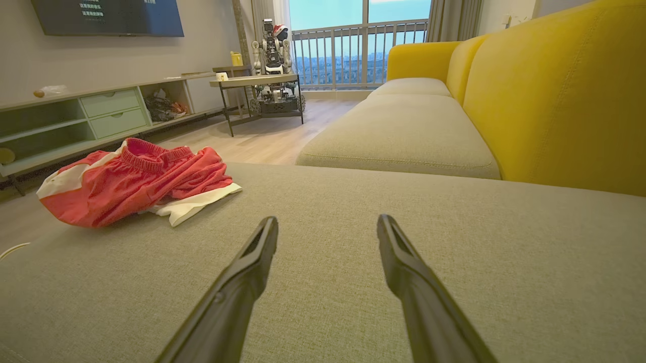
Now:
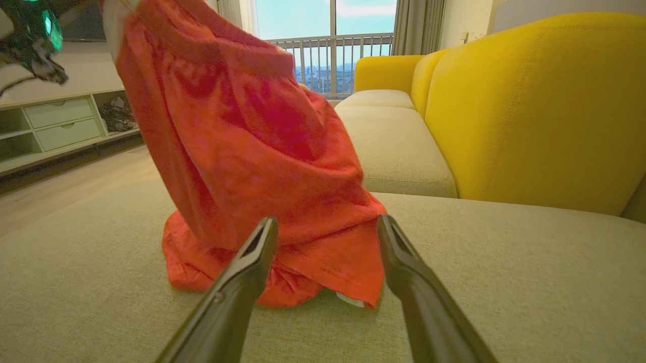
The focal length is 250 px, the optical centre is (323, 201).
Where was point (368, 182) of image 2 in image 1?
[411, 166]
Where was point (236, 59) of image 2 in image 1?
moved
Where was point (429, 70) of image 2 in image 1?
[467, 57]
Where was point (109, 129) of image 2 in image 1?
[153, 119]
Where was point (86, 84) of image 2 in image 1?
[133, 76]
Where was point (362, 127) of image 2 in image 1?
[400, 114]
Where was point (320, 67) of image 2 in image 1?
[350, 57]
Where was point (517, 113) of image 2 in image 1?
[569, 95]
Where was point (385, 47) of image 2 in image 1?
[420, 34]
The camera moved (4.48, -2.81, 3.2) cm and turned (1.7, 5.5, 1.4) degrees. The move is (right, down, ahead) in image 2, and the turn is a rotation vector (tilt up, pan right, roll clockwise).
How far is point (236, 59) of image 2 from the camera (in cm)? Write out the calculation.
Same point in image 1: it moved, so can't triangulate
Depth by eye ~ 18.9 cm
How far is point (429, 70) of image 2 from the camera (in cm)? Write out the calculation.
Same point in image 1: (467, 57)
Lens distortion: small
With the camera's turn undone = (467, 57) rotated by (-1.7, -5.5, -1.4) degrees = (431, 70)
Shift in x = 431 - 429 = 2 px, too small to triangulate
Depth by eye ~ 148.8 cm
